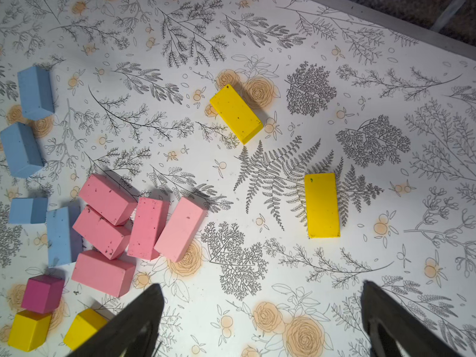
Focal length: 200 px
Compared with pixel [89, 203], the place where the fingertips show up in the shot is lower.
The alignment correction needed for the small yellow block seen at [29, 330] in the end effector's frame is 250 mm left and 144 mm down.
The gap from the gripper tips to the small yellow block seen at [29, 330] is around 295 mm.
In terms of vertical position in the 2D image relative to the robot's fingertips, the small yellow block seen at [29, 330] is further down.
